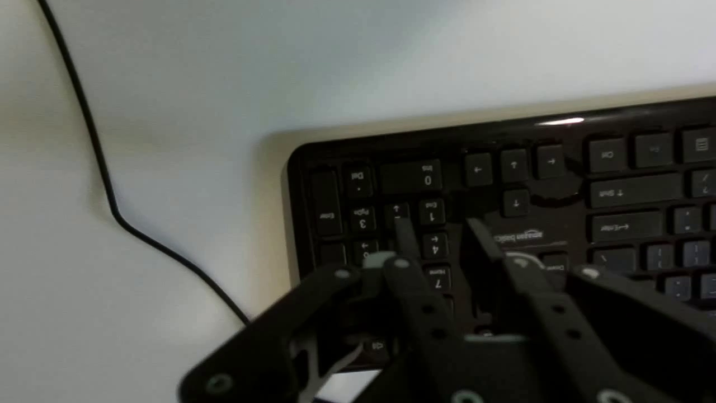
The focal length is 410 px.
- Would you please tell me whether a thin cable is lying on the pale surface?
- Yes, a thin cable is lying on the pale surface.
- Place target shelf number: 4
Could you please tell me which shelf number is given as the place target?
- Shelf number 4
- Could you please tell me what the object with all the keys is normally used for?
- It is normally used for typing text and commands into a computer.
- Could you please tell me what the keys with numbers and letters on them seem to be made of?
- They seem to be made of plastic.
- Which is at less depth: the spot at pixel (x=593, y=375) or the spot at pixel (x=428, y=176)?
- The spot at pixel (x=593, y=375)
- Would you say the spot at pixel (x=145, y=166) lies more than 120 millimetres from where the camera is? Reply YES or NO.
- YES
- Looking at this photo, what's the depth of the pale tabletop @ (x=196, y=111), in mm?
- 233 millimetres
